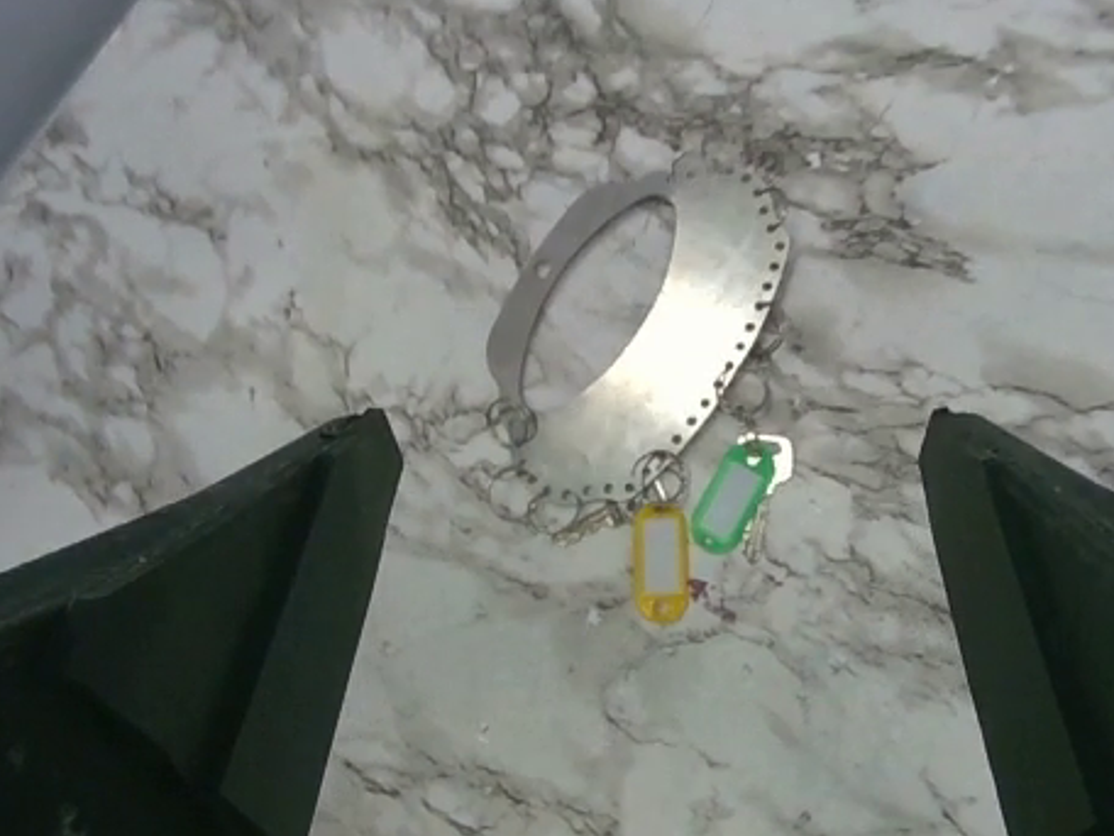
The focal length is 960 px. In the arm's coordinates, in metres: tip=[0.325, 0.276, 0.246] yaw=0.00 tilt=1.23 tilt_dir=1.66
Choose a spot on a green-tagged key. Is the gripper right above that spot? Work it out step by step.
Green-tagged key: pixel (734, 492)
Spot straight below the gripper: (849, 570)
Gap right in the image ≈ -0.046 m
Gap up in the image ≈ 0.033 m
Image right, in the arm's axes = (cos(yaw), sin(yaw)) = (cos(0.00), sin(0.00)) = (1.000, 0.000)
Image up, in the arm's axes = (-sin(yaw), cos(yaw)) = (0.000, 1.000)
Move = gap right × image right + gap up × image up = -0.046 × (1.000, 0.000) + 0.033 × (0.000, 1.000) = (-0.046, 0.033) m
Goal = tip + move = (0.325, 0.276) + (-0.046, 0.033) = (0.279, 0.309) m
Length of the move = √((-0.046)² + 0.033²) = 0.057 m
Lined up (within 0.02 m)? 0.057 ≥ 0.02, so no
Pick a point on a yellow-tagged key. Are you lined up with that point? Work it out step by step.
Yellow-tagged key: pixel (660, 563)
Spot straight below the gripper: (849, 570)
Gap right in the image ≈ -0.077 m
Gap up in the image ≈ 0.005 m
Image right, in the arm's axes = (cos(yaw), sin(yaw)) = (cos(0.00), sin(0.00)) = (1.000, 0.000)
Image up, in the arm's axes = (-sin(yaw), cos(yaw)) = (0.000, 1.000)
Move = gap right × image right + gap up × image up = -0.077 × (1.000, 0.000) + 0.005 × (0.000, 1.000) = (-0.077, 0.005) m
Goal = tip + move = (0.325, 0.276) + (-0.077, 0.005) = (0.248, 0.281) m
Length of the move = √((-0.077)² + 0.005²) = 0.077 m
Lined up (within 0.02 m)? 0.077 ≥ 0.02, so no
